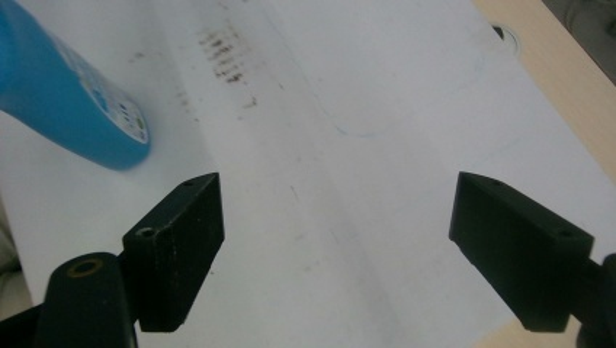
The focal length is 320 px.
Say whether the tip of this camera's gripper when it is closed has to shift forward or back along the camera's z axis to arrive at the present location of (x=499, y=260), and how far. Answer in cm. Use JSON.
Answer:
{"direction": "back", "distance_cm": 3.2}

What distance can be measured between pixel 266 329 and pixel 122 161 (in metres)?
0.19

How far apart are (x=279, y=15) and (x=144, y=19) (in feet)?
0.47

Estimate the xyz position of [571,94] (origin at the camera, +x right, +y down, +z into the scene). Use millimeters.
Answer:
(271, -81, 321)

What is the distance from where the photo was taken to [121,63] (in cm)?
31.8

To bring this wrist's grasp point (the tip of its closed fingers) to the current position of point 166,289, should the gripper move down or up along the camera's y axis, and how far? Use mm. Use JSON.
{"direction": "down", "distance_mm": 19}

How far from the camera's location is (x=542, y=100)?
30.7 centimetres

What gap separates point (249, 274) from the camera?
268 mm

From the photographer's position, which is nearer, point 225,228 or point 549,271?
point 549,271

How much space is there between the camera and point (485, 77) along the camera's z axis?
1.028ft

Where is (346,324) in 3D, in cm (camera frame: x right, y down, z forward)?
(3.2, 12.3, 25.8)

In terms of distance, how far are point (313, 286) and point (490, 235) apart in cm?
20.3

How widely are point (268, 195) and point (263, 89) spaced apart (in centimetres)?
10.6

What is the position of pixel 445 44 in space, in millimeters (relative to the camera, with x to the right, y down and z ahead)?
(142, -134, 323)

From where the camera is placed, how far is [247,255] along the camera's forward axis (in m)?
0.27

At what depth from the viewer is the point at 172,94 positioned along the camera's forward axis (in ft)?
1.01

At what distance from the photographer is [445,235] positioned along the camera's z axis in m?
0.28

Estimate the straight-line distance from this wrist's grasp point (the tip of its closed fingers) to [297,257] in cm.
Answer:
17.3

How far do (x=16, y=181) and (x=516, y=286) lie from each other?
1.255 feet

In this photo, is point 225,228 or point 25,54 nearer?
point 25,54

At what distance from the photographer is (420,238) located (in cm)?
27.5

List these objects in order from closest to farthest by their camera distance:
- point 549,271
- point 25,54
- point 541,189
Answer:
point 549,271 < point 25,54 < point 541,189

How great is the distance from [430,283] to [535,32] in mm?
298

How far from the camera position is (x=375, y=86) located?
31.1 centimetres

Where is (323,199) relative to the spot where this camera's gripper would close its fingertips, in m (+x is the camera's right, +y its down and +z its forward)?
(0.005, 0.017, 0.171)

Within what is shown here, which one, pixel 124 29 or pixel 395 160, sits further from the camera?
pixel 124 29

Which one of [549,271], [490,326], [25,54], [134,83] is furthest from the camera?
[134,83]
